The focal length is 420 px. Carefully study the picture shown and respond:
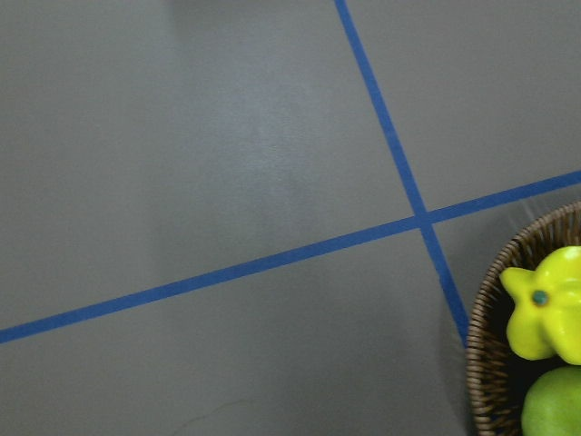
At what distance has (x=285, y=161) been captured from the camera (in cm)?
34.8

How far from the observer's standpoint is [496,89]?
356 millimetres

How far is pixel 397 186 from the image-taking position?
333 mm

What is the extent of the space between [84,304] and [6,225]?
103 millimetres

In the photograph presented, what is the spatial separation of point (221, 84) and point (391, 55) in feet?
0.51

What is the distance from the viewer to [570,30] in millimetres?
371

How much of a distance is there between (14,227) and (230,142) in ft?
0.63

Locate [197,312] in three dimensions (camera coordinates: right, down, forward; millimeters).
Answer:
(-69, 71, 311)

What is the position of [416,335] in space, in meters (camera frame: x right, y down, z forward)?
(0.088, 0.084, 0.294)

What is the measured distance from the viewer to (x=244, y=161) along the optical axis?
1.153ft

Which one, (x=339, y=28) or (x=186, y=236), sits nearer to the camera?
(x=186, y=236)

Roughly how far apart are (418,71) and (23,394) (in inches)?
15.90

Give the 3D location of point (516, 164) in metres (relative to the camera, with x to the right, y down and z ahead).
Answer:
(0.179, -0.041, 0.332)

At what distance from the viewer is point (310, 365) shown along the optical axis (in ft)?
0.96

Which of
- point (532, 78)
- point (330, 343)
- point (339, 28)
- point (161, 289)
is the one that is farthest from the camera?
point (339, 28)

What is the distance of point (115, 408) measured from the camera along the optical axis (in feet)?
0.96

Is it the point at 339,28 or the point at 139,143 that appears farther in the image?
the point at 339,28

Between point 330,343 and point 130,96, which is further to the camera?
point 130,96

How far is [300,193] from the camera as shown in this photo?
1.108 feet

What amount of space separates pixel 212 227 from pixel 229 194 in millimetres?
30

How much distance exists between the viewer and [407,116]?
0.35 meters

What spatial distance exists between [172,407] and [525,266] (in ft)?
0.84

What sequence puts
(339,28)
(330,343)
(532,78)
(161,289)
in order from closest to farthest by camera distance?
(330,343)
(161,289)
(532,78)
(339,28)
